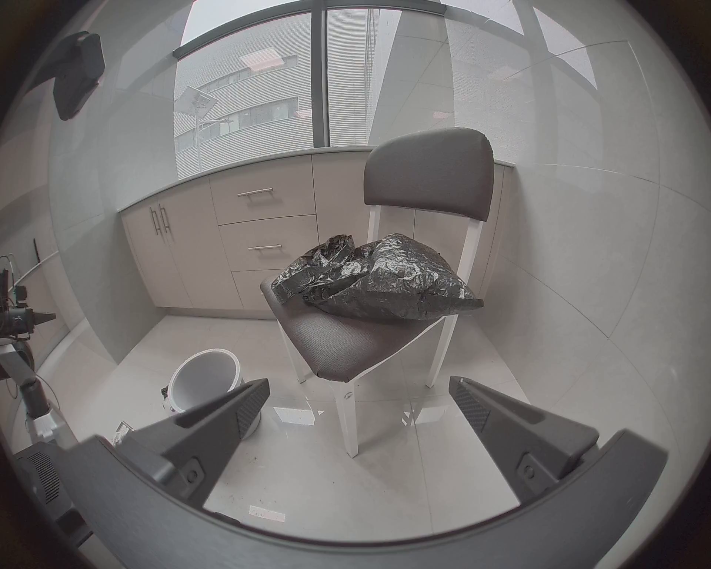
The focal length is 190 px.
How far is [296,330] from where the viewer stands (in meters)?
0.304

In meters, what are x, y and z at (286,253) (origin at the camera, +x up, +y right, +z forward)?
(0.135, -0.289, 0.774)

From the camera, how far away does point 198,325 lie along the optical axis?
0.960 meters

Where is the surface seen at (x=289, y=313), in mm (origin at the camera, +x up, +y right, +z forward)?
(-51, -120, 336)

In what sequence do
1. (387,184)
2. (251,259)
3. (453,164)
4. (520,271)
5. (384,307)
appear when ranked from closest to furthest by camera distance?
(384,307) → (453,164) → (387,184) → (520,271) → (251,259)

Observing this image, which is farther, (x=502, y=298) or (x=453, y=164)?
(x=502, y=298)

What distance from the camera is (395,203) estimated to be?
1.691 feet

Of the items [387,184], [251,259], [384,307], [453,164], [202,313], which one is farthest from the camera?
[202,313]

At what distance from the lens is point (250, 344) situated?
856 mm

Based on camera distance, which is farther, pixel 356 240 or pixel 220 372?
pixel 356 240

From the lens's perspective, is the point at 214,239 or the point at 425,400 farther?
the point at 214,239

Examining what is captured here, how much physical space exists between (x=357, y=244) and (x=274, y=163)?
439 millimetres

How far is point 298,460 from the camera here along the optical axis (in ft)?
1.434

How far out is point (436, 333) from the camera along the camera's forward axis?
0.888 m

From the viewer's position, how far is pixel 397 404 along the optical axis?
0.599m

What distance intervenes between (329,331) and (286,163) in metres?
0.630

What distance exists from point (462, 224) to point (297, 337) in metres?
0.725

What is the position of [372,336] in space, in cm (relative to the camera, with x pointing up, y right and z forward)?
(-7.4, 2.4, 27.9)

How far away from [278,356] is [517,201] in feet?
3.960

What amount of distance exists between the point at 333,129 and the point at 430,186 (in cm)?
85.3

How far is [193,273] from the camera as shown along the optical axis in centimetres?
81.9

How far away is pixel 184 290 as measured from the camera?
871mm

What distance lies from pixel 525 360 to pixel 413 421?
0.494m
